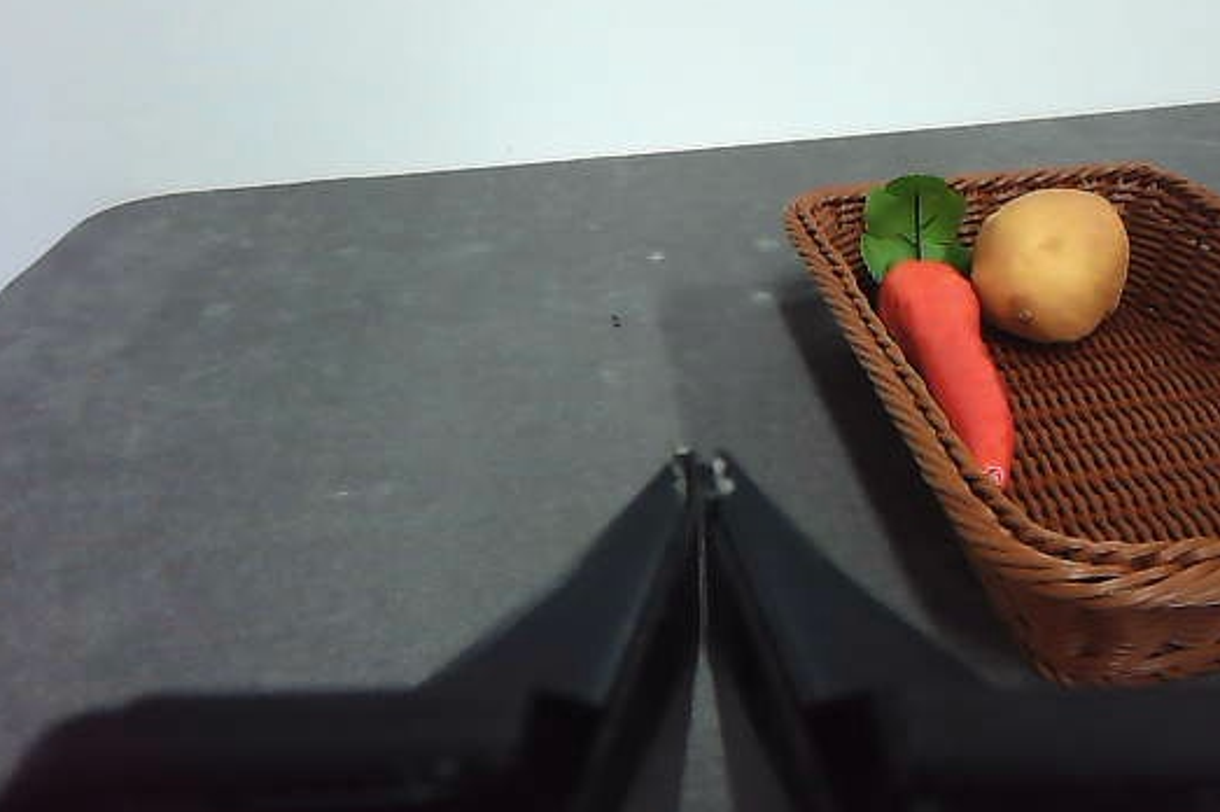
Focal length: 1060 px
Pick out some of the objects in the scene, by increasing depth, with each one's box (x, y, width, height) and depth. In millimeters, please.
red carrot with leaves: [861, 175, 154, 310]; 432 mm
yellow potato: [973, 189, 156, 154]; 436 mm

